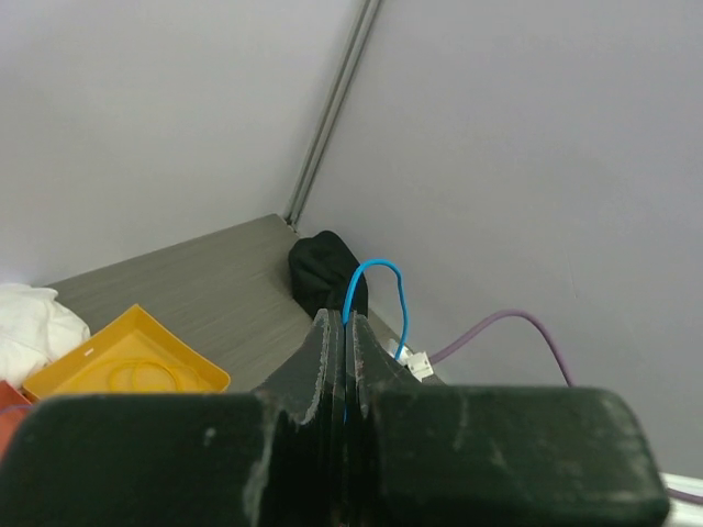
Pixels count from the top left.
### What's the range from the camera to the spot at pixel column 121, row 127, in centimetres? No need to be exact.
61 cm

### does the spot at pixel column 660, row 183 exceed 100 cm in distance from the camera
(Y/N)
N

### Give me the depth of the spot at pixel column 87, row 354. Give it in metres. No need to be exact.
0.63 m

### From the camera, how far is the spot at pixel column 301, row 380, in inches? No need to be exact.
3 in

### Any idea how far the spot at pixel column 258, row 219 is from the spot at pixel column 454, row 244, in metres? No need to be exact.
0.47 m

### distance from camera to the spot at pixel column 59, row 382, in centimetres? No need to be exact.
61 cm

